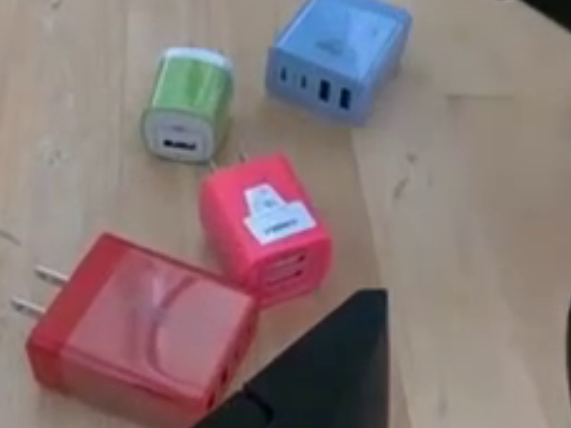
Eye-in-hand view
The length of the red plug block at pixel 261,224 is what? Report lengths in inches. around 1.9 in
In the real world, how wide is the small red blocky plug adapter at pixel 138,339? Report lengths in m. Looks like 0.056 m.
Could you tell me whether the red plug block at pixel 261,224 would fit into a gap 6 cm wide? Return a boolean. true
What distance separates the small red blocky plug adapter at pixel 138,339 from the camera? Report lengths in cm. Roughly 23.1 cm from the viewpoint.
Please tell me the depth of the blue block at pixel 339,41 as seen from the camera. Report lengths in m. I'd say 0.334 m.
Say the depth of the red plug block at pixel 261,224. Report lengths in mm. The red plug block at pixel 261,224 sits about 259 mm away.
